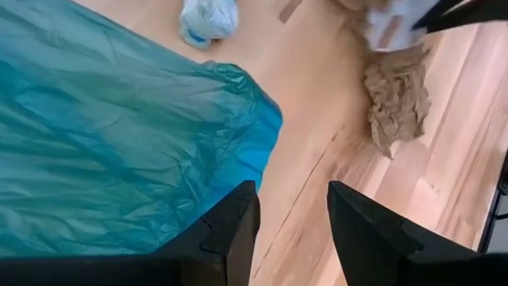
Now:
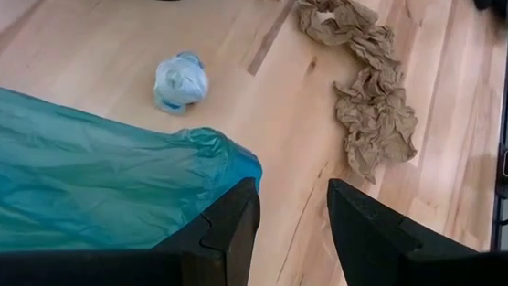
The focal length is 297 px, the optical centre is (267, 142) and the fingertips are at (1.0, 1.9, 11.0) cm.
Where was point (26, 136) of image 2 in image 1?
[46, 33]
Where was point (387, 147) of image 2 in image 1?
[403, 124]
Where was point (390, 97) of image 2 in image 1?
[413, 74]
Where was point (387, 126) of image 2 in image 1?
[408, 104]
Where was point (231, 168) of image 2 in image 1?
[255, 109]
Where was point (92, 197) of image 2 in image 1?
[108, 114]
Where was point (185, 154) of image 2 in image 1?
[211, 86]
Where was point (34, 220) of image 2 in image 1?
[46, 127]
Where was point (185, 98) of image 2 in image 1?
[213, 32]
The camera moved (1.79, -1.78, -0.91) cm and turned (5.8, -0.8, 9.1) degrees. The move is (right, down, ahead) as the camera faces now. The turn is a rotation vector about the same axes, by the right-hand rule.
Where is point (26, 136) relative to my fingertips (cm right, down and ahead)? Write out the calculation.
Match in image 1: (46, 33)
Lens distortion: small
With the camera's turn undone = (46, 33) rotated by (-5.8, 0.8, -9.1) degrees = (46, 101)
Parallax in y = 101 - 136 = -35 px
Pixels from centre = 101 - 142 = -41 px
Depth = (focal length · move down - pixels from centre · move ahead) / parallax = (297 · (-1.78) - (-41) · (-0.91)) / (-35) = (-528.66 - 37.31) / (-35) = -565.97 / (-35) = 16.2 cm
Right of the camera ≈ -13.3 cm
Down from the camera ≈ -0.3 cm
From the fingertips = (right, down, depth) - fingertips = (-13.3, -0.3, 16.2) - (1.0, 1.9, 11.0) = (-14.3, -2.2, 5.2) cm
If I closed now, would that point be between the fingertips? no
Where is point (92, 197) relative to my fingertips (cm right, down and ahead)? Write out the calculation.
Match in image 1: (108, 114)
Lens distortion: small
With the camera's turn undone = (108, 114) rotated by (-5.8, 0.8, -9.1) degrees = (113, 169)
Parallax in y = 169 - 197 = -28 px
Pixels from centre = 169 - 142 = 27 px
Depth = (focal length · move down - pixels from centre · move ahead) / parallax = (297 · (-1.78) - 27 · (-0.91)) / (-28) = (-528.66 - (-24.57)) / (-28) = -504.09 / (-28) = 18.0 cm
Right of the camera = (x - centre x) · depth / focal length = (92 - 267) · 18.0 / 297 = -10.6 cm
Down from the camera = (y - centre y) · depth / focal length = (197 - 142) · 18.0 / 297 = 3.3 cm
From the fingertips = (right, down, depth) - fingertips = (-10.6, 3.3, 18.0) - (1.0, 1.9, 11.0) = (-11.6, 1.4, 7.0) cm
If I closed now, would that point be between the fingertips? no
